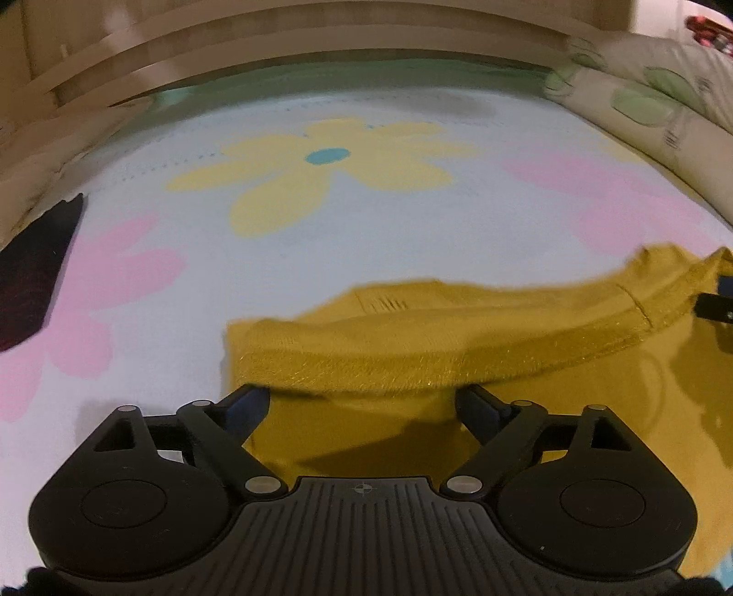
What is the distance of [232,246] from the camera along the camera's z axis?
23.9 centimetres

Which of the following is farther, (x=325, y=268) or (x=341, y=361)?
(x=325, y=268)

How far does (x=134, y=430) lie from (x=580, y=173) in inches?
17.42

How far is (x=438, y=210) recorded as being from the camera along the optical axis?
0.260 metres

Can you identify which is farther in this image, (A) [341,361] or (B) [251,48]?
(B) [251,48]

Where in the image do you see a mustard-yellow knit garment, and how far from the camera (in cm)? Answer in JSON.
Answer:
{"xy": [458, 339], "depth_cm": 15.3}

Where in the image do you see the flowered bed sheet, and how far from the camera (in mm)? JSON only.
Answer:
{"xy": [320, 220], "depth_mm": 255}

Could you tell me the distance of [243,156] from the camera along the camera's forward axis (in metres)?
0.351

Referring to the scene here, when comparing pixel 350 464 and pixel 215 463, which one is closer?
pixel 215 463

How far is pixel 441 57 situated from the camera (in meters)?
0.712

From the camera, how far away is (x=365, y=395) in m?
0.143

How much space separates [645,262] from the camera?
19.8 centimetres

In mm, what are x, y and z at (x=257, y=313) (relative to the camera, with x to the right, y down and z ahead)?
(-61, 2, 194)

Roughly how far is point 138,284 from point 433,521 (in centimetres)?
25.2

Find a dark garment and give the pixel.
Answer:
(36, 284)

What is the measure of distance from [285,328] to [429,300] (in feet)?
0.267

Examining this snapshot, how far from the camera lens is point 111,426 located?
0.074m

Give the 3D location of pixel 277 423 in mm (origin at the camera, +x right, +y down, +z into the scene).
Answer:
(-36, 48, 138)

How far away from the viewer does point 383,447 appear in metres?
0.134

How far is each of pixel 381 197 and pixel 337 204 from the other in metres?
0.038
